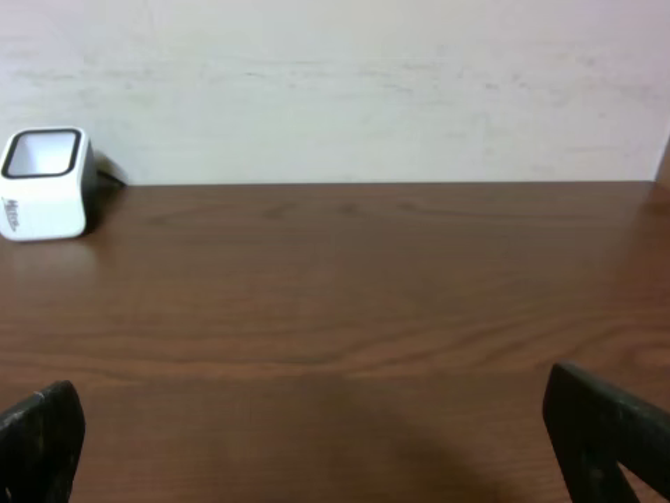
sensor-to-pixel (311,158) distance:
60.0 cm.
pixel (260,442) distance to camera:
27.3 cm.
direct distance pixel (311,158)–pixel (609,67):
39.2 cm.
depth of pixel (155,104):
53.7 cm.
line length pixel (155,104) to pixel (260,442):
43.4 cm.
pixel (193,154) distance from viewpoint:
57.7 cm.
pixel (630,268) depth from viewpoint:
47.1 cm.
